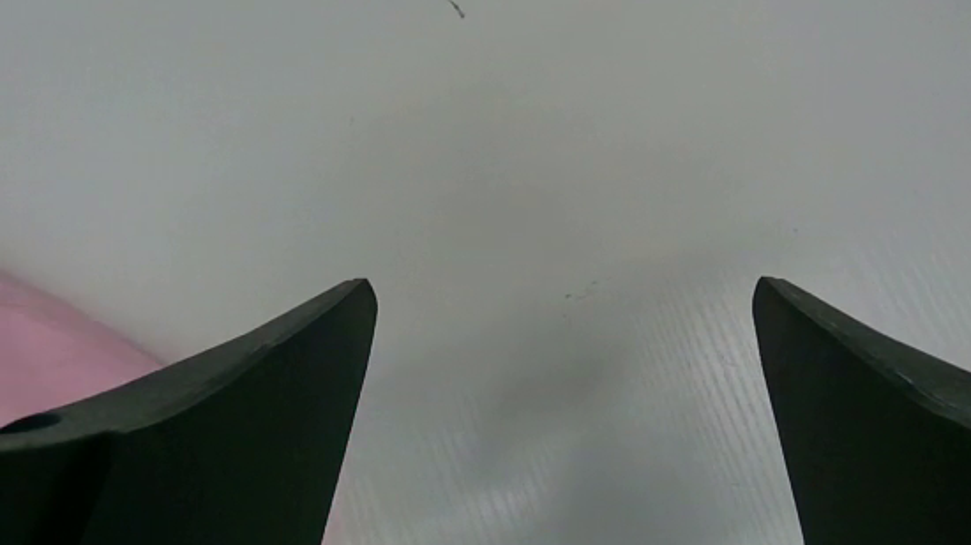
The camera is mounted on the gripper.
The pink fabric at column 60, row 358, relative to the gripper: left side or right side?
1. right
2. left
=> 2
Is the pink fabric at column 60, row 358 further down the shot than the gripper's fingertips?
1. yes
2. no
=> 1
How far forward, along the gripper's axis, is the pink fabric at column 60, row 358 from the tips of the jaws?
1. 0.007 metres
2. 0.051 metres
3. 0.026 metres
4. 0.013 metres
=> 2
